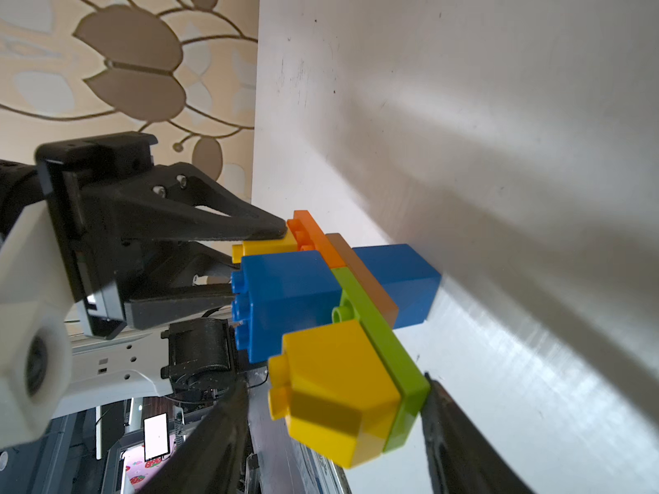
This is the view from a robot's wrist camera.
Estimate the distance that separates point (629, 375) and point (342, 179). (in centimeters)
16.9 centimeters
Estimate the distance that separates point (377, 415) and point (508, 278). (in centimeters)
7.3 centimeters
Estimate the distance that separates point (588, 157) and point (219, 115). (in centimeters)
55.9 centimeters
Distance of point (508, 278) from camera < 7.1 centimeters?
no
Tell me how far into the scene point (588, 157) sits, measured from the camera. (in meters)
0.085 meters
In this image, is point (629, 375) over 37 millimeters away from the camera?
yes
